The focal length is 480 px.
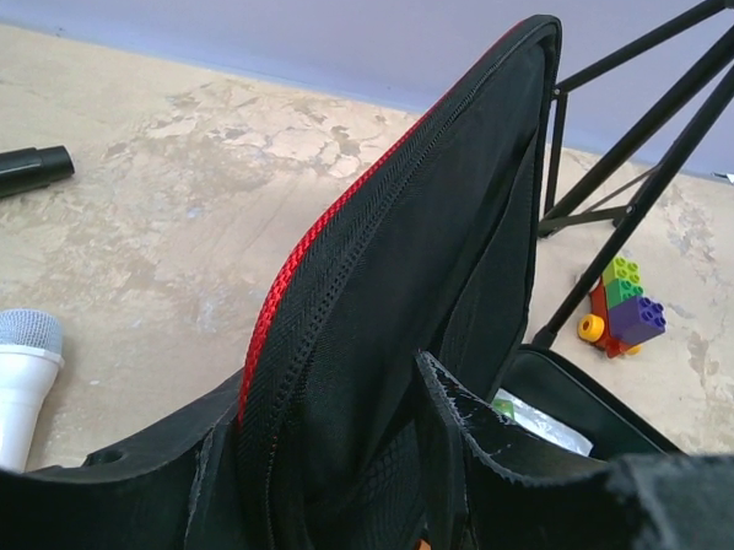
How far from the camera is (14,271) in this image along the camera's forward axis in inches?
14.21

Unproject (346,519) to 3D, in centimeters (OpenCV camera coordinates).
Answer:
(-0.5, 6.5, 12.5)

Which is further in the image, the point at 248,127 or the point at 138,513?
the point at 248,127

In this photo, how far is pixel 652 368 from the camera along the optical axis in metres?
0.510

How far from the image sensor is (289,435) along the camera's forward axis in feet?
0.305

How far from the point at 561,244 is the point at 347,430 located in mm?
517

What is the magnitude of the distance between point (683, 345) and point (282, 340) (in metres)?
0.597

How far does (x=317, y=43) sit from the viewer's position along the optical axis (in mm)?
565

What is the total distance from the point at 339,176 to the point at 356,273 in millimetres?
424

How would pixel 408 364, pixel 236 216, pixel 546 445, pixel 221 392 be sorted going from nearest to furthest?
pixel 546 445, pixel 221 392, pixel 408 364, pixel 236 216

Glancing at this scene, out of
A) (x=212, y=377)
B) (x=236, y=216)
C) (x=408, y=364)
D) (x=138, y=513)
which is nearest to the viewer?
(x=138, y=513)

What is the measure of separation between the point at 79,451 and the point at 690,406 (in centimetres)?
56.7

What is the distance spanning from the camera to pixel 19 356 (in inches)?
11.48

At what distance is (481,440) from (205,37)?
1.937ft

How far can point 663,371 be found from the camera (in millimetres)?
513

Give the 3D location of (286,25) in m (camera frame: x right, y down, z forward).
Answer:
(-0.092, -0.284, 0.544)

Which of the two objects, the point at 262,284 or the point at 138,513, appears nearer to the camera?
the point at 138,513

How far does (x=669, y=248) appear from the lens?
633 millimetres

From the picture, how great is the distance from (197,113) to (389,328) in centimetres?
45.5

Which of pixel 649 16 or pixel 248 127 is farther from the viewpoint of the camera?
pixel 649 16

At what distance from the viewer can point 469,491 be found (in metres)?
0.066

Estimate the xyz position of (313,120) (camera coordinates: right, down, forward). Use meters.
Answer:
(-0.061, -0.177, 0.550)

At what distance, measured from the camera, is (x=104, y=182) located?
1.395 ft
